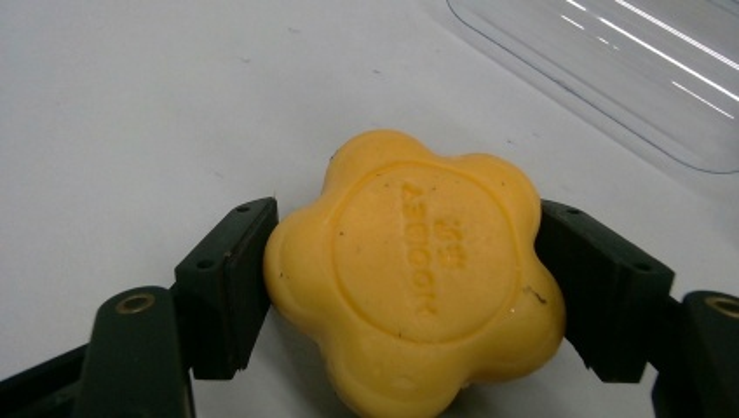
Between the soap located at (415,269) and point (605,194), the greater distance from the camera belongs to point (605,194).
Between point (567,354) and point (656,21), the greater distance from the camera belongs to point (656,21).
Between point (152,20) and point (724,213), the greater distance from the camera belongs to point (152,20).
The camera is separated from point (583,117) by 13.4 cm.
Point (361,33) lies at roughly 14.4 cm from the camera.
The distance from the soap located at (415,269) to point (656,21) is 16.9 cm.
